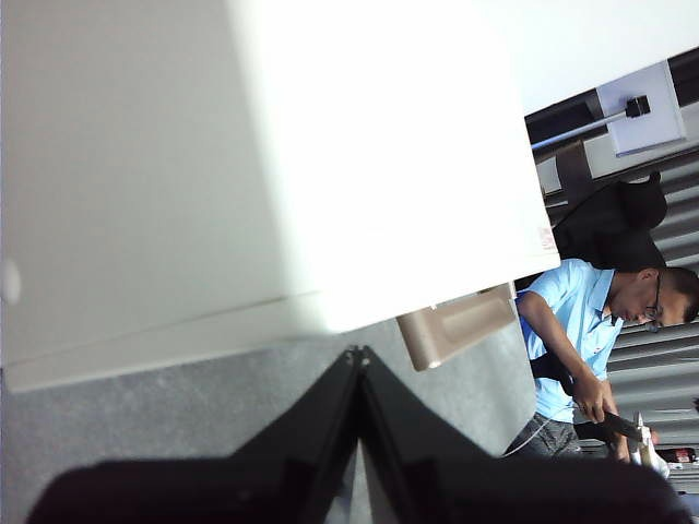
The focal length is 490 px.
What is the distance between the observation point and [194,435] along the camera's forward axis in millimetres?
325

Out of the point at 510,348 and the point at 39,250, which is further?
the point at 510,348

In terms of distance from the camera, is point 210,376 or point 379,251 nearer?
point 379,251

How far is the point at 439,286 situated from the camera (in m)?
0.204

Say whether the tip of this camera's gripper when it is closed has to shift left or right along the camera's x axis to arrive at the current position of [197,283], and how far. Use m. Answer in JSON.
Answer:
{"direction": "left", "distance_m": 0.048}

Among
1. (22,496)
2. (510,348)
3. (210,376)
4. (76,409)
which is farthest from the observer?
(510,348)

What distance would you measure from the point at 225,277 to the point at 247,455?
0.070 m

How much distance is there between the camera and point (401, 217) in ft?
0.610

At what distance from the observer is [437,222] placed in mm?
214

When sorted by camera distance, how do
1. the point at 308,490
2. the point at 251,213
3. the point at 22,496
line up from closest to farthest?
the point at 308,490, the point at 251,213, the point at 22,496

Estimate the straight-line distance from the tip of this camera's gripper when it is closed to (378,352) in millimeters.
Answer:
421

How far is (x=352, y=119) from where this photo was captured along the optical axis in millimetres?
166

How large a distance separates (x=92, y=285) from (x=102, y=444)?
147mm

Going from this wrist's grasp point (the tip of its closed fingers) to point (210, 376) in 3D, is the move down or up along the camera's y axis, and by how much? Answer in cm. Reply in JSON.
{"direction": "down", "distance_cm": 4.9}

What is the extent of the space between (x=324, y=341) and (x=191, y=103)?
33.9 cm

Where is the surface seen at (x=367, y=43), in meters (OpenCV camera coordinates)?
(0.004, -0.083, 0.187)

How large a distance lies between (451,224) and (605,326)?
4.983ft

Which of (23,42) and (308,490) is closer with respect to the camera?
(308,490)

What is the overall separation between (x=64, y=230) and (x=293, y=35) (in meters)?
0.108

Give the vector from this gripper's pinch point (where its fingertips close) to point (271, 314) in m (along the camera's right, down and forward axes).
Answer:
(-0.024, -0.015, 0.012)

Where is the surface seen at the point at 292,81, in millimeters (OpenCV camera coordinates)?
(-19, -52, 143)

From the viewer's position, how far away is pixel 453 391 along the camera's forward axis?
673 millimetres

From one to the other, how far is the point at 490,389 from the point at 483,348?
64 mm

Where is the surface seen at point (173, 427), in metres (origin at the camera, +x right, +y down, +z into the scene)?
(-0.116, 0.104, 0.314)

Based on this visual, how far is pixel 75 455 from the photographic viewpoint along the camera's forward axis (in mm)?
263

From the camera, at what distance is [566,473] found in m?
0.054

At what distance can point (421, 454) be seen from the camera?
3.09 inches
